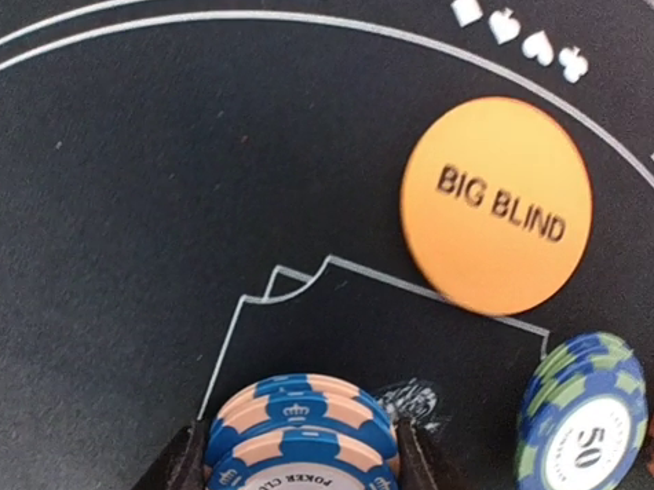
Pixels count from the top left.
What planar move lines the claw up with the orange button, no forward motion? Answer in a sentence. Adjust 0.04 metres to the right and 0.05 metres up.
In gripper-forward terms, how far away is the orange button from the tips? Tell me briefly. Something like 0.03 metres.
